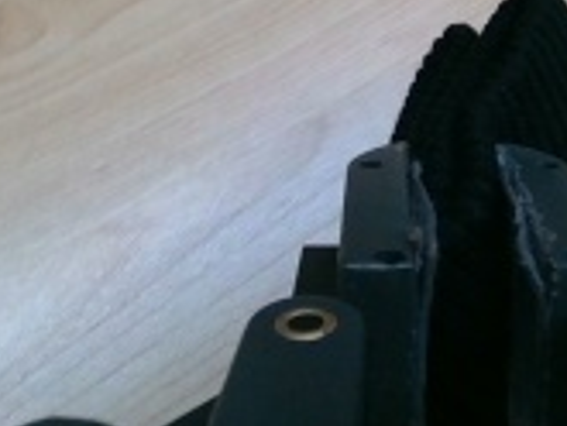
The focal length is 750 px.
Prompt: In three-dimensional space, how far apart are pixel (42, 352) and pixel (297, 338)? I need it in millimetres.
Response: 90

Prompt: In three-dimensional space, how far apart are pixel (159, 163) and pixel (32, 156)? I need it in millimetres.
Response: 26

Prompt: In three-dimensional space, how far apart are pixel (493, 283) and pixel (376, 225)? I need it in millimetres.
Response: 17

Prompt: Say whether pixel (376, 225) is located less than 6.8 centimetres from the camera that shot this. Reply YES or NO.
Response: NO

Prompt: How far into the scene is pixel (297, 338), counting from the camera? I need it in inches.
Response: 2.8

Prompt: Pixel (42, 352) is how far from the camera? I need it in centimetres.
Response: 14.8

